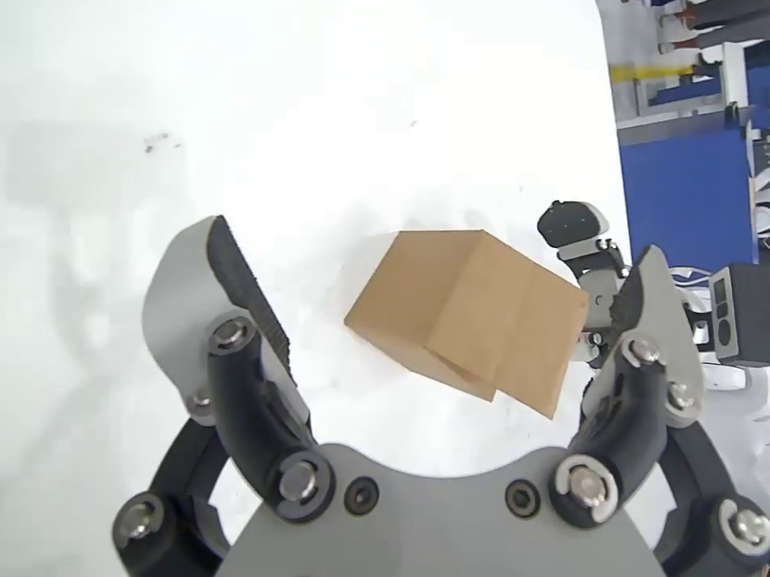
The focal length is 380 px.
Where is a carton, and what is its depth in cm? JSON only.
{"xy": [461, 312], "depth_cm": 21.3}
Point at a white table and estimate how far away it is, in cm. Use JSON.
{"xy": [181, 42], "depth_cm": 19.0}
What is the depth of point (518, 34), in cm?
40.9
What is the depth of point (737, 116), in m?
1.030
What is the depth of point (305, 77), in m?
0.239
